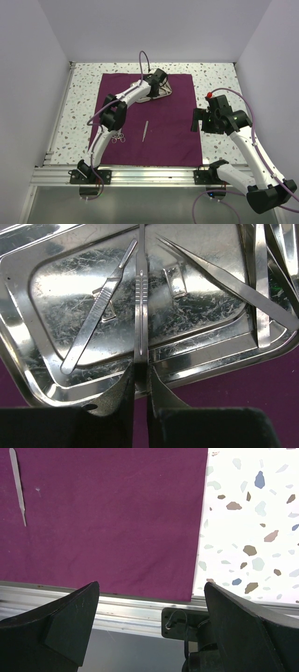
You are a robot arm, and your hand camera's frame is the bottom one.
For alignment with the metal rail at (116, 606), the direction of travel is left.
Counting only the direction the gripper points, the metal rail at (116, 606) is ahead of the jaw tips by 8.9 centimeters.
